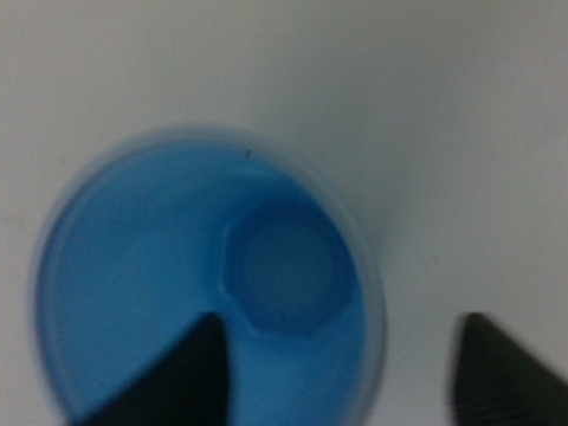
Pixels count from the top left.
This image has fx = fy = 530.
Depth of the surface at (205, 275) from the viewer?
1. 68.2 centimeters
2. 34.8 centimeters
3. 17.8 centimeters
3.
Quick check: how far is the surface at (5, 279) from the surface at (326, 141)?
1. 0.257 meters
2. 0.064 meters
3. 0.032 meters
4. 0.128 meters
4.
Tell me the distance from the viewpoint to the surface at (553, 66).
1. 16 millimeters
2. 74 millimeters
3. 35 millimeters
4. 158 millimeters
4.
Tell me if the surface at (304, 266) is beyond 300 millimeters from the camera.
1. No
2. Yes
1.
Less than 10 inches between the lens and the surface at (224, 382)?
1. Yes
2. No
1.
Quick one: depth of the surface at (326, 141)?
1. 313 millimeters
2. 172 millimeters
2.
